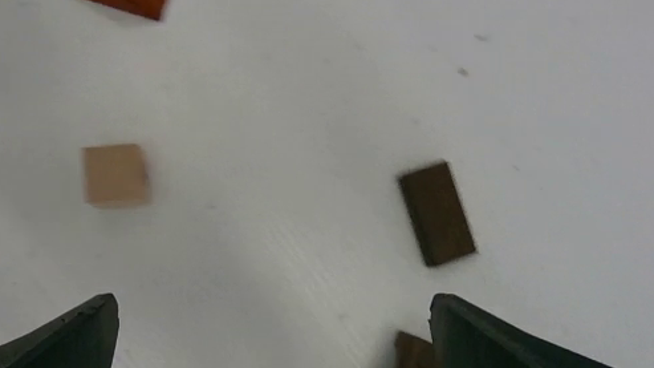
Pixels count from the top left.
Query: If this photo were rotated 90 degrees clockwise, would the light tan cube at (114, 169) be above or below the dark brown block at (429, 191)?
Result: Above
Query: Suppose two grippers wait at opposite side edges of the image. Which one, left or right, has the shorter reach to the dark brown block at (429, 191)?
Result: Right
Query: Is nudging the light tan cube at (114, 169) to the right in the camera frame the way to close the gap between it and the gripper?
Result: Yes
